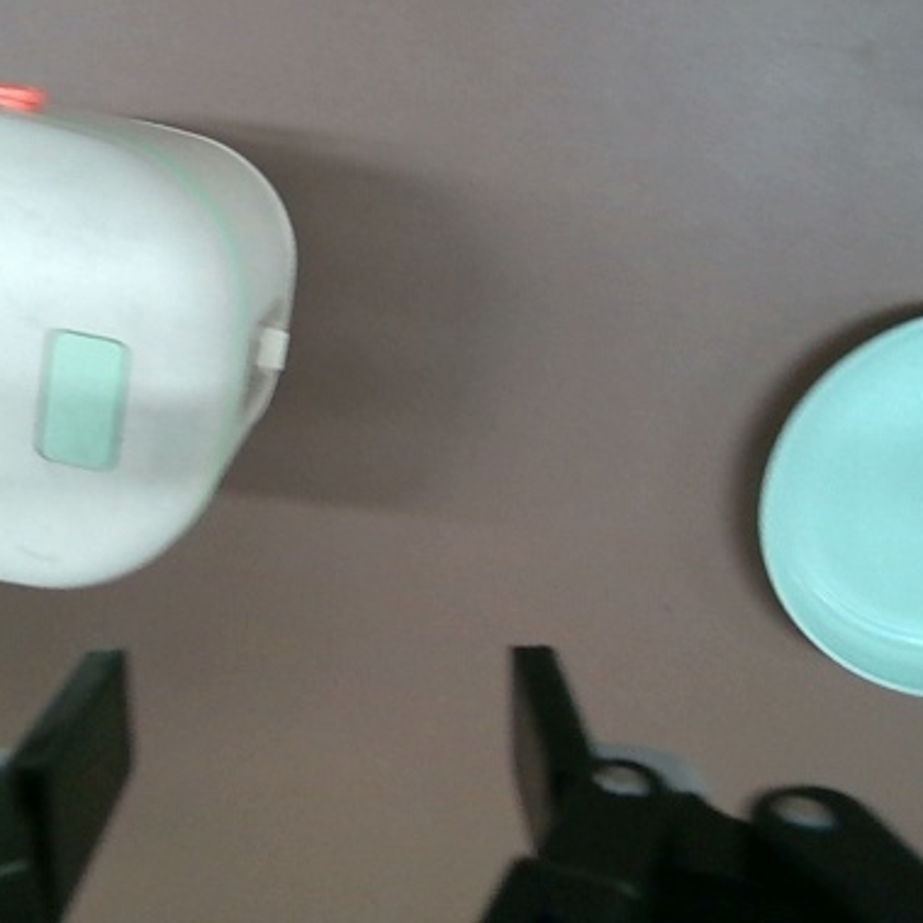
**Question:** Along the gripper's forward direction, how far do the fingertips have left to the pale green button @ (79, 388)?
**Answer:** To be level with the pale green button @ (79, 388), the gripper must still advance 0.148 metres.

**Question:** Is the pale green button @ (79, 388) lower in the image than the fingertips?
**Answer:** No.

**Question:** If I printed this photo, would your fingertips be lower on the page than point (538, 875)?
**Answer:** No.

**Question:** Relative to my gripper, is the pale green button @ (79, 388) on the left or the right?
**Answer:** To bring the tool in line with the pale green button @ (79, 388), nudge it left.

